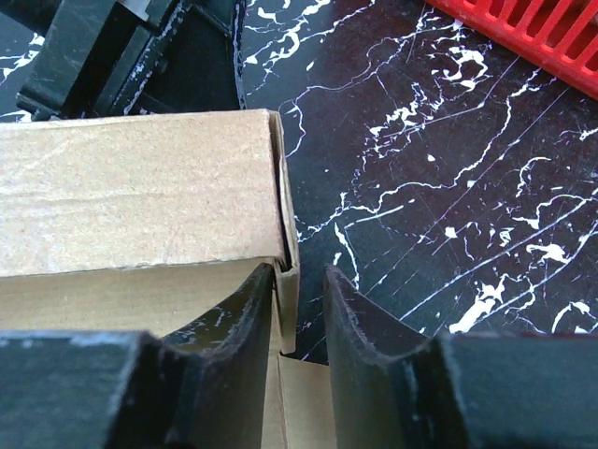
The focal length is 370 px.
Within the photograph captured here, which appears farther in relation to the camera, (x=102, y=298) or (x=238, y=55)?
(x=102, y=298)

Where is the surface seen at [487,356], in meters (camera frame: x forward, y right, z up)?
(0.033, 0.017, -0.012)

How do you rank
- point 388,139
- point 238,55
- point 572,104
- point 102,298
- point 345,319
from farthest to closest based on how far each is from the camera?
1. point 572,104
2. point 388,139
3. point 102,298
4. point 238,55
5. point 345,319

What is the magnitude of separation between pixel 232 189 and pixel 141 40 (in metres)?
0.056

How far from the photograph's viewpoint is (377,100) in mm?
234

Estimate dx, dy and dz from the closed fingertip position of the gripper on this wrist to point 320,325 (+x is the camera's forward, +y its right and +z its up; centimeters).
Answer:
(2.0, 1.0, -2.5)

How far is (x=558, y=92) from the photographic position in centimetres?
24.8

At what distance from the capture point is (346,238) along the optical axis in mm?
190

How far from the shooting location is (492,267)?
0.187 m

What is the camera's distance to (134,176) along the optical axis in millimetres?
93

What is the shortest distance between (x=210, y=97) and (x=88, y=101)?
4.2cm

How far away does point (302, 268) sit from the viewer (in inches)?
7.12

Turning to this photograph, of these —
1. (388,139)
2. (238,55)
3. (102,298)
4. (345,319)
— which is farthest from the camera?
(388,139)

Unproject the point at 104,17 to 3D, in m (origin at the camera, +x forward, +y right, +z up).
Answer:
(0.099, -0.054, 0.058)

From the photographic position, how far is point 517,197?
0.679ft

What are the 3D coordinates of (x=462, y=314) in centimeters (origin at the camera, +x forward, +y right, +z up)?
(17.5, 7.6, -4.1)

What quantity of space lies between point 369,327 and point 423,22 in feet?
0.887

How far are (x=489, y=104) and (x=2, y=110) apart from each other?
30.1 cm

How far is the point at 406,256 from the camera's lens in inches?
7.35

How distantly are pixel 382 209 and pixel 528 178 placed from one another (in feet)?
0.305

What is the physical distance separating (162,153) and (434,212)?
5.93 inches

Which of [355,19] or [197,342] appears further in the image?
[355,19]

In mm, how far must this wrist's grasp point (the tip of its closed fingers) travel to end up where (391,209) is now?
76

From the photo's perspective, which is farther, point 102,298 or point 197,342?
point 102,298

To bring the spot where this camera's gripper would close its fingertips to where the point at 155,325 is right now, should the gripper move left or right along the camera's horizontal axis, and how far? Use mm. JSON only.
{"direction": "left", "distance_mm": 63}

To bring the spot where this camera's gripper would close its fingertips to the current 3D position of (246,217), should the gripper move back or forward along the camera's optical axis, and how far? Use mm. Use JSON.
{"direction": "back", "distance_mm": 56}

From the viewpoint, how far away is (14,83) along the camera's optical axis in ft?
0.734
